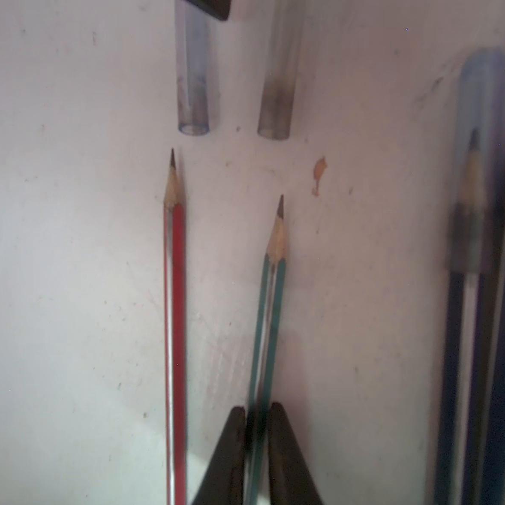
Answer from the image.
Find the offset of the red pencil at 175,312 from the fingertip point, expressed in the gripper frame. Reply in plain English.
Answer: 32 mm left, 21 mm up and 26 mm forward to reach the red pencil at 175,312.
What's the planar correction from the current tool axis to the green pencil at 273,290? Tell me briefly.
Answer: Roughly 4 mm right and 36 mm up.
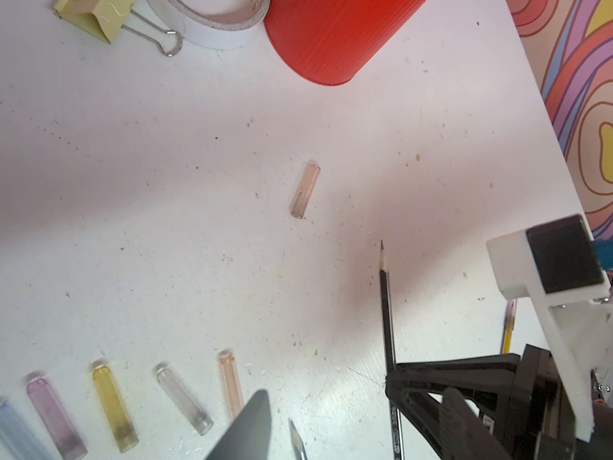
Find the offset of the tape roll at 214,32 from the fingertip point, expressed in the gripper frame. Reply in plain English.
Answer: 106 mm left, 90 mm up and 224 mm forward to reach the tape roll at 214,32.
